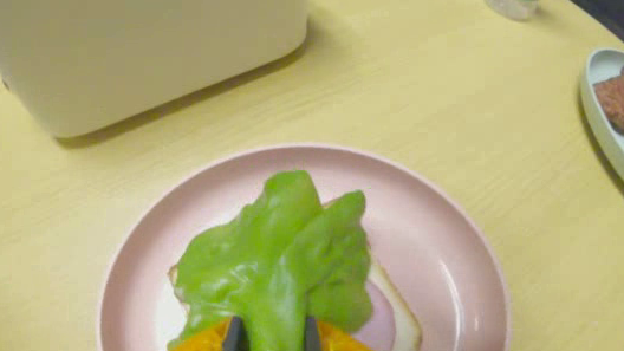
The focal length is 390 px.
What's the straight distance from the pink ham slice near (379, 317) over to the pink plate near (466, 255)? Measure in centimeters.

About 6.3 cm.

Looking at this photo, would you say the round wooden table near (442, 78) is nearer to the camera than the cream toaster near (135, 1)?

No.

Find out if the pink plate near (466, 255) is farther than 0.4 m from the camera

No.

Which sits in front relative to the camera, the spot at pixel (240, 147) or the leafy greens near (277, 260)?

The leafy greens near (277, 260).

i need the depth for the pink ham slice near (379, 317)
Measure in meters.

About 0.166 m.

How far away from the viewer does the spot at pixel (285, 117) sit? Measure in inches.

About 10.6 in.

